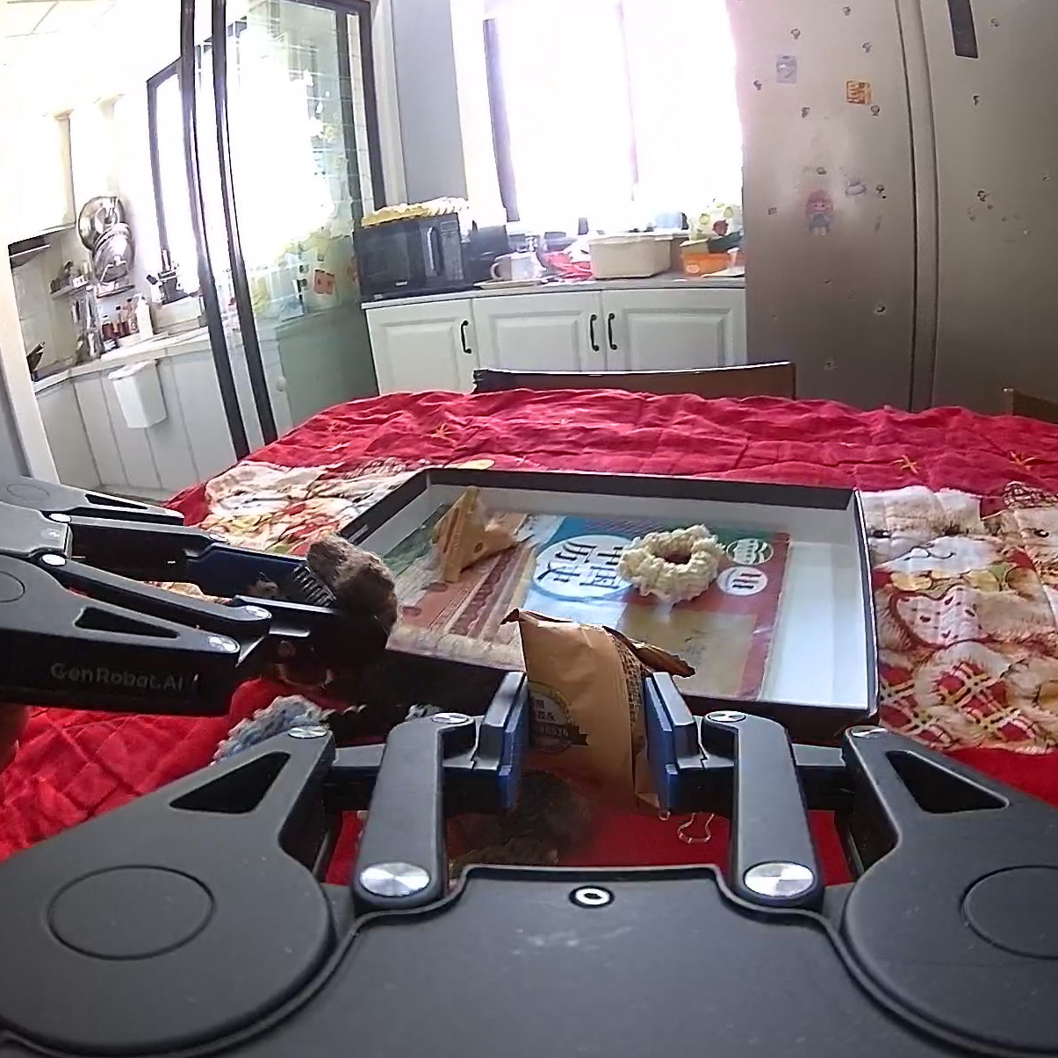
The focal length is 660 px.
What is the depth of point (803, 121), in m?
1.167
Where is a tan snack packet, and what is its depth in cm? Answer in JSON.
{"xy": [581, 680], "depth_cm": 13.6}
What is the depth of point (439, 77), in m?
2.036
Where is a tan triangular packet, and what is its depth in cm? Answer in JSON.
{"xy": [467, 540], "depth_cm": 40.5}
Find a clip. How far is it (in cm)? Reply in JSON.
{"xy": [353, 579], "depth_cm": 20.3}
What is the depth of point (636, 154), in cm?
206.7
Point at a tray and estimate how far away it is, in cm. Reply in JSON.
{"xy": [864, 593], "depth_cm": 30.7}
